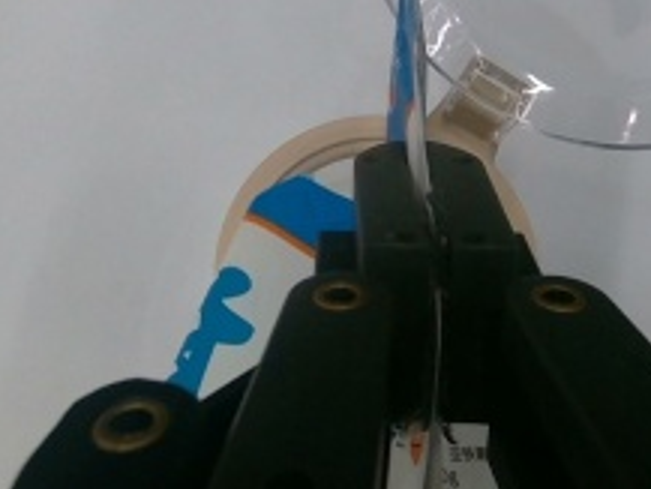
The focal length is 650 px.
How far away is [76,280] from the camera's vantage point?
0.250 m

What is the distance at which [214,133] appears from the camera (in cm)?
25.8

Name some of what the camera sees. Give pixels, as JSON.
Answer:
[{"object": "clear bowl", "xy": [619, 4]}]

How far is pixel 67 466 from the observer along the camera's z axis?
0.059 metres

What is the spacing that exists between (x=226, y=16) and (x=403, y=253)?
207 mm

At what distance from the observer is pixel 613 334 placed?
0.071m

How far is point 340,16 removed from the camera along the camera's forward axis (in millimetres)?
265

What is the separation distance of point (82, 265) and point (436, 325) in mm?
193

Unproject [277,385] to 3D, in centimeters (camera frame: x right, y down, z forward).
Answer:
(-0.5, 1.4, 6.5)

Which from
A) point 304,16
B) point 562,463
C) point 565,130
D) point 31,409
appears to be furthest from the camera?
point 304,16

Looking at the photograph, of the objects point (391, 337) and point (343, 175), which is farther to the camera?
point (343, 175)

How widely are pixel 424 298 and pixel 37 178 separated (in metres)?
0.210

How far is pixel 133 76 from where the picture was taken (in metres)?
0.260

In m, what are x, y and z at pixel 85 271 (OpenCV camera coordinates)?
(-0.089, 0.010, 0.250)

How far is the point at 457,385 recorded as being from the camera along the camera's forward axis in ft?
0.293

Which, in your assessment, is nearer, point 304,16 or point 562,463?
point 562,463

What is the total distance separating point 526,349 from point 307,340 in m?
0.024

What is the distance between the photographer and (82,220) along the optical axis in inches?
9.95
